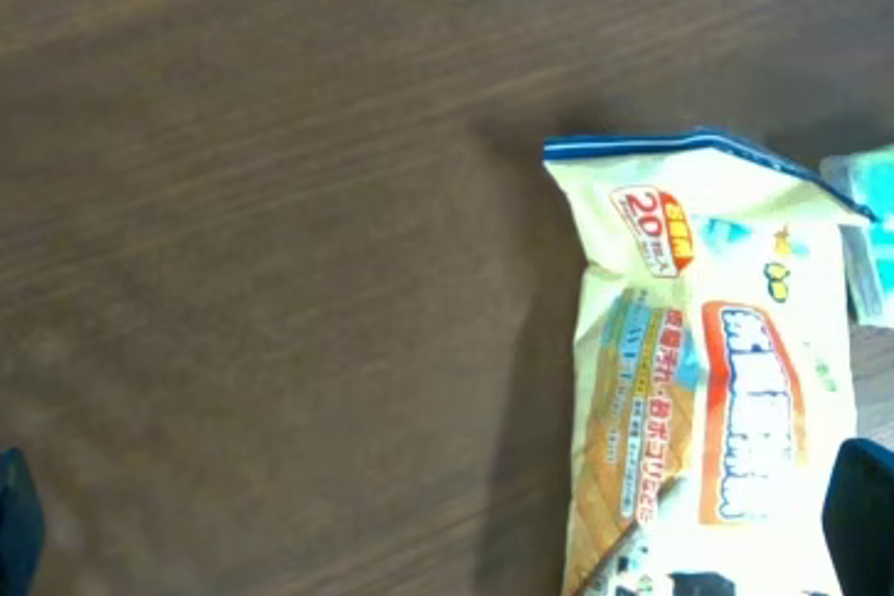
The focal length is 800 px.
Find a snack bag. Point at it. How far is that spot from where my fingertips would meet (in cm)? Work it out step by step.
Where the fingertips would meet: at (432, 489), depth ≈ 9.5 cm
Snack bag: at (712, 405), depth ≈ 29.4 cm
Ahead = object depth - fingertip depth = 29.4 - 9.5 = 19.9 cm
Right of the fingertips ≈ 10.1 cm
Down from the fingertips ≈ 3.9 cm
Straight-line distance = sqrt(ahead^2 + right^2 + down^2) = sqrt(19.9^2 + 10.1^2 + 3.9^2) = 22.7 cm
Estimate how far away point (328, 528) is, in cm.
33.3
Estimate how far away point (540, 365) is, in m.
0.347
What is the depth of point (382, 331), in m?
0.344
